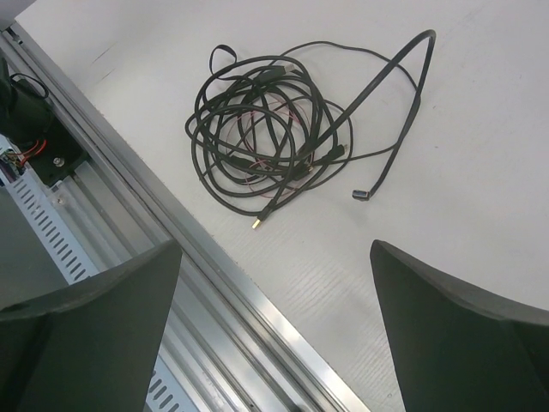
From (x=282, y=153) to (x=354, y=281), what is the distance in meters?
0.177

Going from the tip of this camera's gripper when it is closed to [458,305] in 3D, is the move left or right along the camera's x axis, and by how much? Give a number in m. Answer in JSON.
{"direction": "right", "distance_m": 0.044}

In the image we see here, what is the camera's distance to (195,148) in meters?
0.399

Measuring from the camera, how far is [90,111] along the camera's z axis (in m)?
0.487

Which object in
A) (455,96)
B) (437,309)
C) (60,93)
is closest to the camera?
(437,309)

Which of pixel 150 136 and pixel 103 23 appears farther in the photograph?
pixel 103 23

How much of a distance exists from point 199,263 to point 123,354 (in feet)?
0.980

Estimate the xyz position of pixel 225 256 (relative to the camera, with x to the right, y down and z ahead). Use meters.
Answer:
(-0.060, 0.058, 0.388)

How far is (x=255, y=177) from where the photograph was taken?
16.17 inches

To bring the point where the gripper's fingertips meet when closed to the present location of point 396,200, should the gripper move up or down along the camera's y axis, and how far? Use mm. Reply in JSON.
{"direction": "up", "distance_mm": 25}

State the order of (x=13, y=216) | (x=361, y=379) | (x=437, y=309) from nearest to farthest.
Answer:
(x=437, y=309)
(x=361, y=379)
(x=13, y=216)

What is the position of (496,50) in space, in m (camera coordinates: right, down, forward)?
(0.281, -0.199, 0.421)

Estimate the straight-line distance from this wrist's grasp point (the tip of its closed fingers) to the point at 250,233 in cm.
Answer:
24.4

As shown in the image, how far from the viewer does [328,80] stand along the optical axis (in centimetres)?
44.1

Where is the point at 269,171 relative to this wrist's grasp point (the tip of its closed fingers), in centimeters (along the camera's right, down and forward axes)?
(-0.6, -5.9, 23.7)

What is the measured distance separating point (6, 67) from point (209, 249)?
0.347 m

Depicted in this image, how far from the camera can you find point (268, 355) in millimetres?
348

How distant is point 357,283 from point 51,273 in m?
0.377

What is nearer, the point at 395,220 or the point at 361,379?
the point at 361,379

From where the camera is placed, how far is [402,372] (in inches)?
4.37

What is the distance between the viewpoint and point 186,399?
0.343m

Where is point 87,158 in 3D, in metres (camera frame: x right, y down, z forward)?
(-0.264, -0.068, 0.461)

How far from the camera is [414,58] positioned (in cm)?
43.4

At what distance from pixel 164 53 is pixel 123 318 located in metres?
0.497

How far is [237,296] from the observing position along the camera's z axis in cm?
37.2

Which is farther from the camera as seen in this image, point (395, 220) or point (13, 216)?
point (13, 216)

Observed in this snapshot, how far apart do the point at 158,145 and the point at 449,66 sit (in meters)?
0.394
